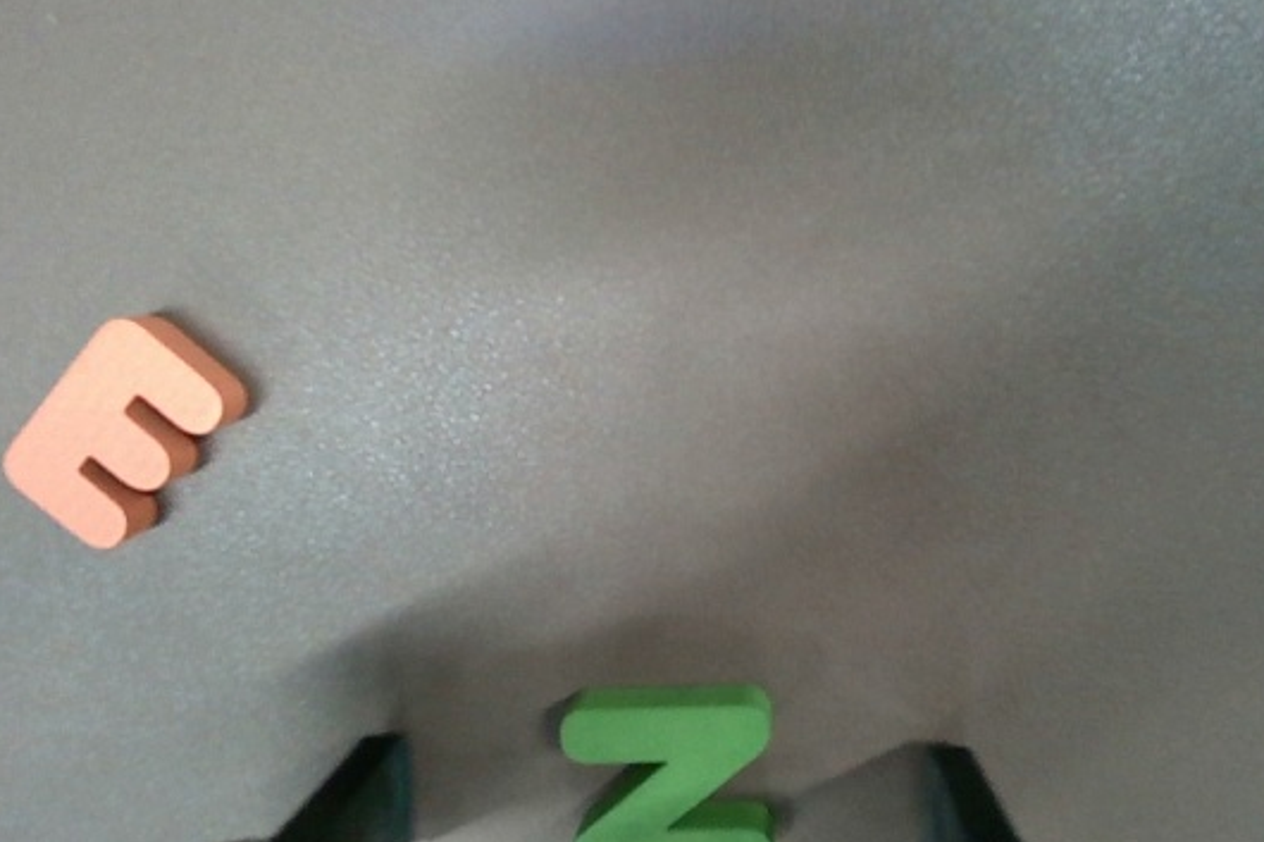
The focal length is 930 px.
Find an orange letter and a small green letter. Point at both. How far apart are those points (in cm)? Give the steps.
Orange letter: at (106, 440), depth ≈ 13.2 cm
Small green letter: at (683, 743), depth ≈ 13.9 cm
Difference in the image plane ≈ 9.5 cm
Depth difference = 13.9 - 13.2 = 0.7 cm
Total distance = √(difference in the image plane² + depth difference²) = √(9.5² + 0.7²) = 9.5 cm
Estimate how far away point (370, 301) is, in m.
0.135
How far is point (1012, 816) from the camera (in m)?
0.150
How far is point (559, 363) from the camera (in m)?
0.136
